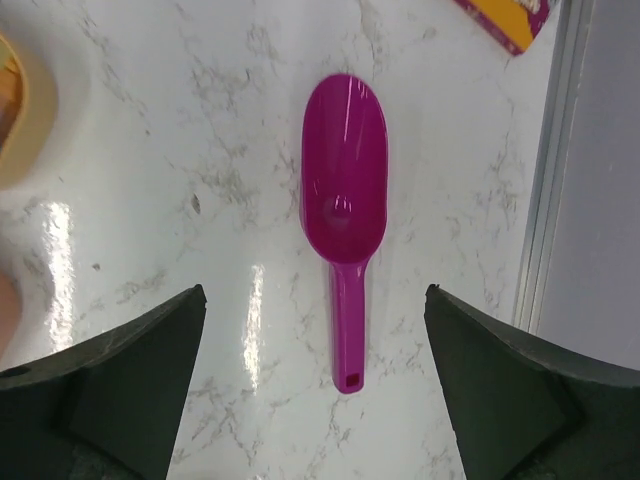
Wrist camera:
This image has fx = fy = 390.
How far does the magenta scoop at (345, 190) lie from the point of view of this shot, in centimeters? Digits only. 26.6
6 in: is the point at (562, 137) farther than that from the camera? Yes
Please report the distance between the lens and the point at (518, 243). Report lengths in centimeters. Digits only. 34.4
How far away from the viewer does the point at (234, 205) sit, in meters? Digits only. 0.285
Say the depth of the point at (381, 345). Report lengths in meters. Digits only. 0.328
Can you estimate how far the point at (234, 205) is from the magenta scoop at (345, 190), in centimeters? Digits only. 8.2
